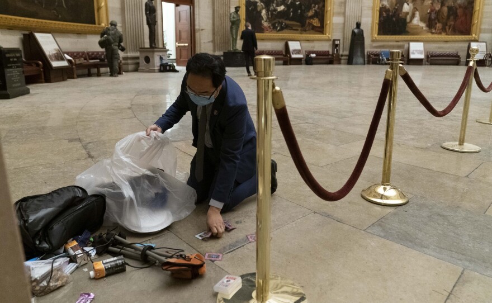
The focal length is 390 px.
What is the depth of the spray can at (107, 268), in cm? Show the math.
Endpoints: (89, 272), (126, 263)
Actual span: about 18.2 cm
Apparent span = sqrt((126 - 89)^2 + (272 - 263)^2) = 38 px
Depth = focal length * actual span / apparent span = 390 * 18.2 / 38 = 186.8 cm
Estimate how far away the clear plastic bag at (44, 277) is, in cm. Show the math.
Endpoints: (27, 275), (69, 275)
Actual span: about 19.4 cm
Apparent span = 69 - 27 = 42 px
Depth = focal length * actual span / apparent span = 390 * 19.4 / 42 = 180.1 cm
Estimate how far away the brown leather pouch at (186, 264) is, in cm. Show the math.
Endpoints: (161, 268), (205, 260)
Actual span: about 20.9 cm
Apparent span = sqrt((205 - 161)^2 + (268 - 260)^2) = 45 px
Depth = focal length * actual span / apparent span = 390 * 20.9 / 45 = 181.1 cm
